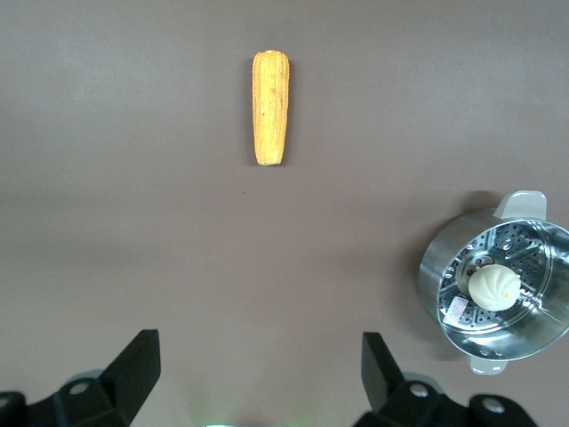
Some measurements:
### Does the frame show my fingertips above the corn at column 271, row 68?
no

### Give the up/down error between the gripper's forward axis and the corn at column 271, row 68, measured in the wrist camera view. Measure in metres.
up: 0.220 m

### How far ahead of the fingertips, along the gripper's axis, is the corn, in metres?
around 0.327 m

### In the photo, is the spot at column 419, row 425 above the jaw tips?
no

